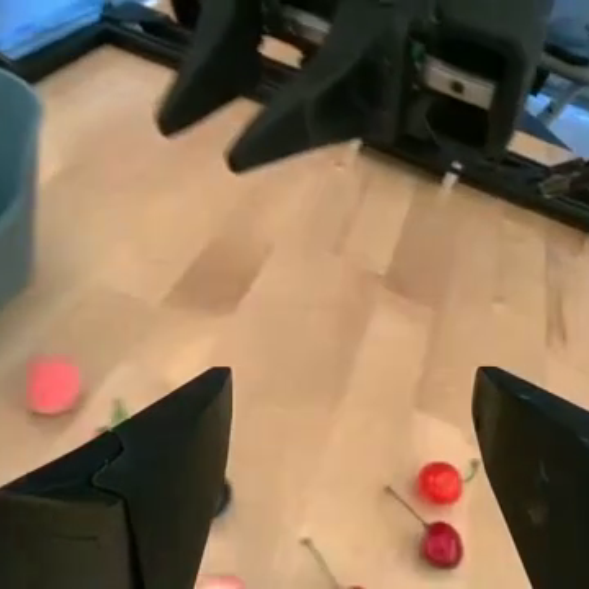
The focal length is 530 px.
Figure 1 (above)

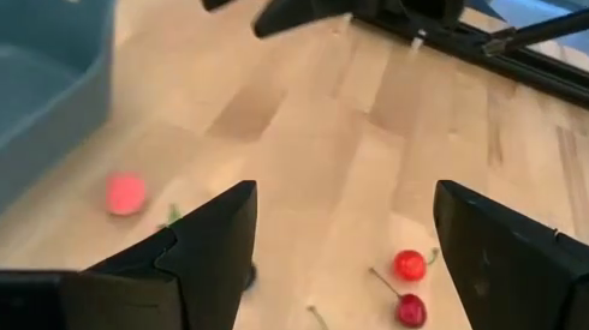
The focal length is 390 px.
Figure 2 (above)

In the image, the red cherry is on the right.
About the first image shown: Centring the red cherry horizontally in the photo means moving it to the left.
